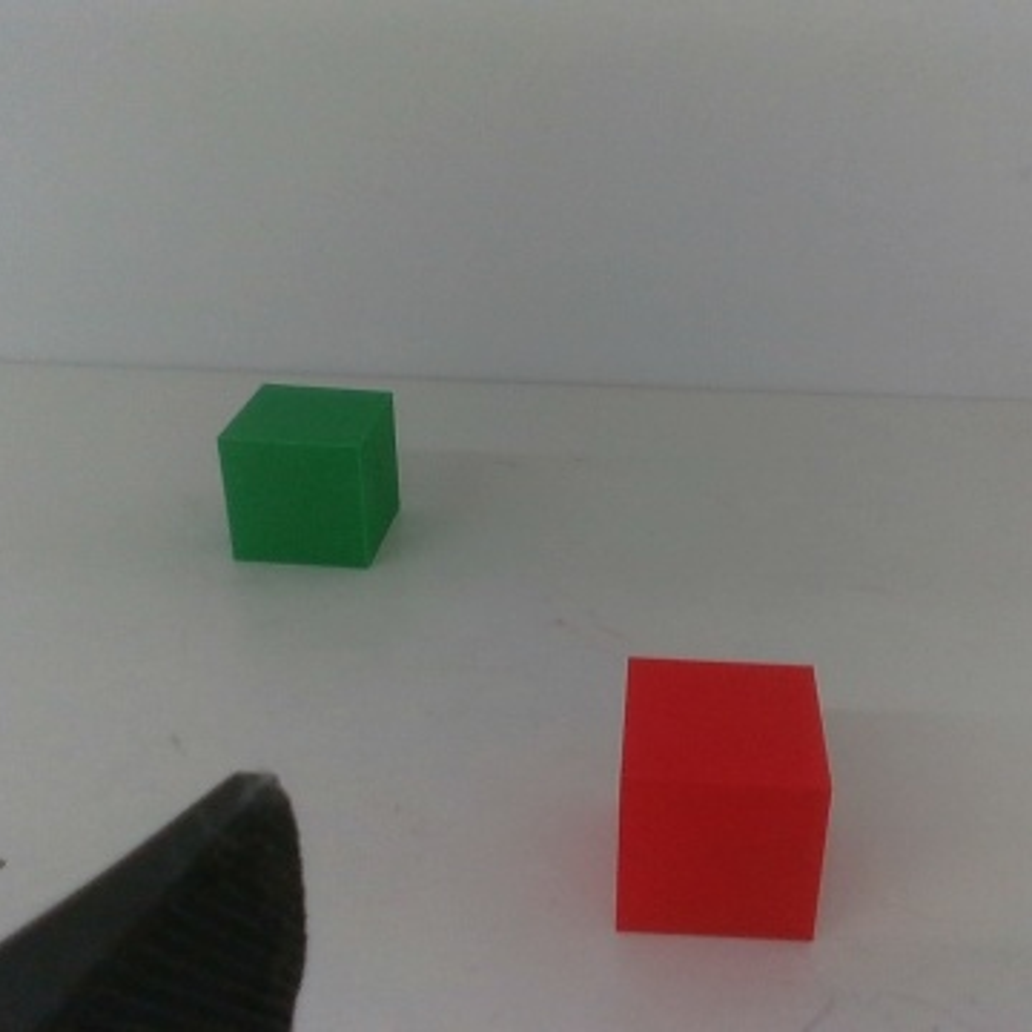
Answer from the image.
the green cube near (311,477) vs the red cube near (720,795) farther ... The green cube
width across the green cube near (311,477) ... 6 cm
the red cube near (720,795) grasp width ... 5 cm
